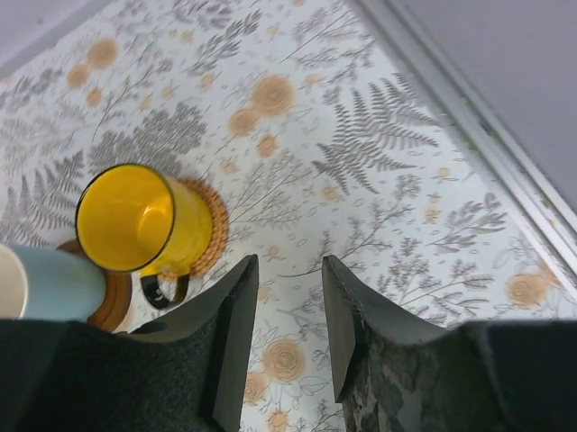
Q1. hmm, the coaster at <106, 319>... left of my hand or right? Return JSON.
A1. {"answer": "left"}

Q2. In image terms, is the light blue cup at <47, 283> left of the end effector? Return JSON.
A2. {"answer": true}

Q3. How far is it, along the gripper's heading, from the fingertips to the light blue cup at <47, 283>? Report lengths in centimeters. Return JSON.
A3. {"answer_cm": 5.8}

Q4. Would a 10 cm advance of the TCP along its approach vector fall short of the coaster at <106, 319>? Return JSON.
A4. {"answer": false}

